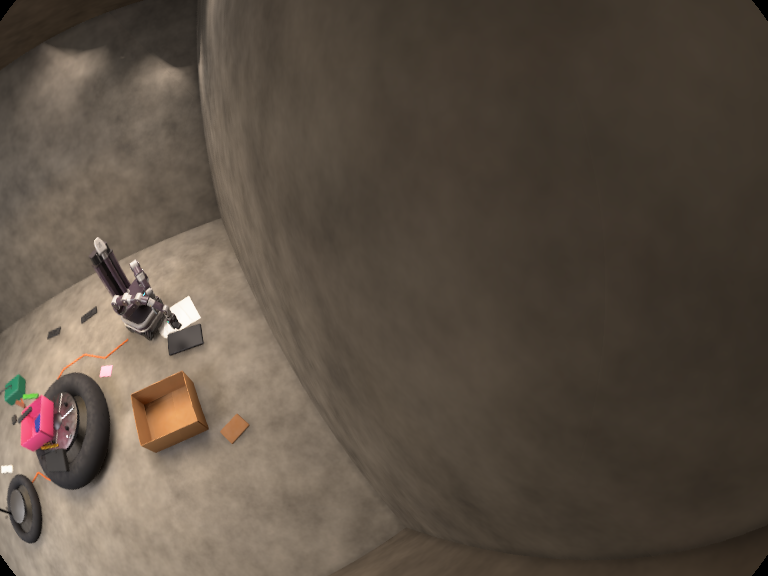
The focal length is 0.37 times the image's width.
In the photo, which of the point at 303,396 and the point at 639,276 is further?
the point at 303,396

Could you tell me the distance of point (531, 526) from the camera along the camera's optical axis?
33.0cm

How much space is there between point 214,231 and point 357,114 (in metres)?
3.933

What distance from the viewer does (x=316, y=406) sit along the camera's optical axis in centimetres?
196.3

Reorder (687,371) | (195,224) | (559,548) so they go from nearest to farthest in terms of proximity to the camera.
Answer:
1. (687,371)
2. (559,548)
3. (195,224)

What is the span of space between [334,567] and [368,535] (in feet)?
1.138

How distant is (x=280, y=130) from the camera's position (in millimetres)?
557

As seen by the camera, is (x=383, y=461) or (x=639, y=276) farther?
(x=383, y=461)

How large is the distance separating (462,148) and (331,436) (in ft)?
6.980

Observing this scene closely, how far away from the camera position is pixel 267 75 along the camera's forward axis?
0.512 meters

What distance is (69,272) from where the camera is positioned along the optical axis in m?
2.212

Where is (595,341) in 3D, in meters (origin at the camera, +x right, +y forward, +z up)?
(0.176, 0.185, -0.044)

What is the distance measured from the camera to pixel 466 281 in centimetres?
29.1

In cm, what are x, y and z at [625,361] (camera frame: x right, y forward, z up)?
(19.6, 16.4, -6.0)

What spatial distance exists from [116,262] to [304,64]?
9.059 feet

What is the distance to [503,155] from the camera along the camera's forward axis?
198 millimetres

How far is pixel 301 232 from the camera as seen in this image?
67.2 centimetres

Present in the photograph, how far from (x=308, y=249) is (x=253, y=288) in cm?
208.7

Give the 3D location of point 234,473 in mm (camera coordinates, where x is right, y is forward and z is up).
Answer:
(-1094, 1545, -1357)

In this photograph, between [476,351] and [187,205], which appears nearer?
[476,351]

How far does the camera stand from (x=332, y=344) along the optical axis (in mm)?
822

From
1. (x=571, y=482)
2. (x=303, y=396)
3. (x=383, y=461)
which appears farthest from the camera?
(x=303, y=396)

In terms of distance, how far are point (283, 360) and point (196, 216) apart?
8.867 ft
